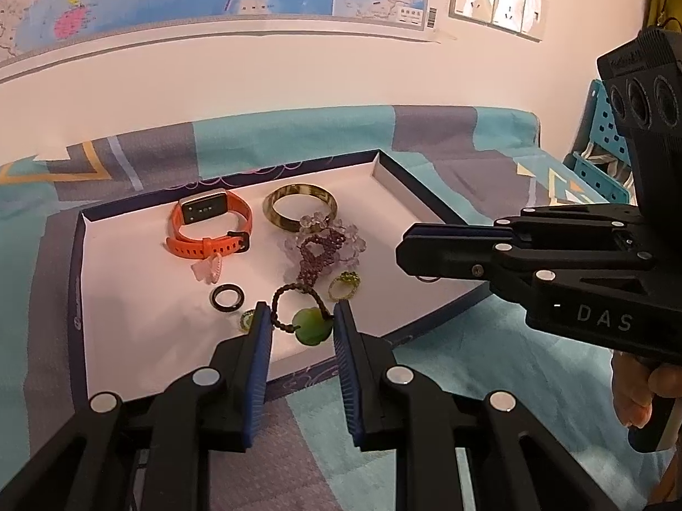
The orange smartwatch is approximately 6.8 centimetres in width.
The orange smartwatch appears at a camera distance of 28.1 centimetres.
